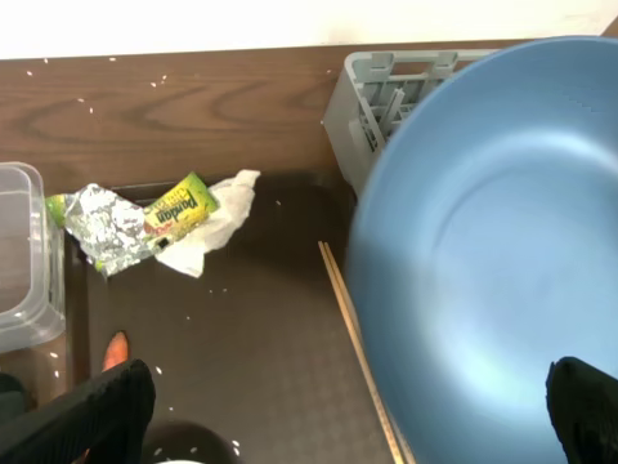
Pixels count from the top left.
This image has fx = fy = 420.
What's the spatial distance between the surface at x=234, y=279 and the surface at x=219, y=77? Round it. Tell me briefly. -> ~29 cm
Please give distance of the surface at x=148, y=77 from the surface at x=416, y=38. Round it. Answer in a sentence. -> They're about 42 cm apart.
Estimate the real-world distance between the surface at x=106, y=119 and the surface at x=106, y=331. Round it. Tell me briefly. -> Straight line: 25 cm.
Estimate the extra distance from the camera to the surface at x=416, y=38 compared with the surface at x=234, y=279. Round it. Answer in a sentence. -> It's 23 cm farther away.
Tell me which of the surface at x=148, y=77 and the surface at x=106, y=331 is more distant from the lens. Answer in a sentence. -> The surface at x=148, y=77 is the farther one.
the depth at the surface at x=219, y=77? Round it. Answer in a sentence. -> The camera is 57 cm from the surface at x=219, y=77.
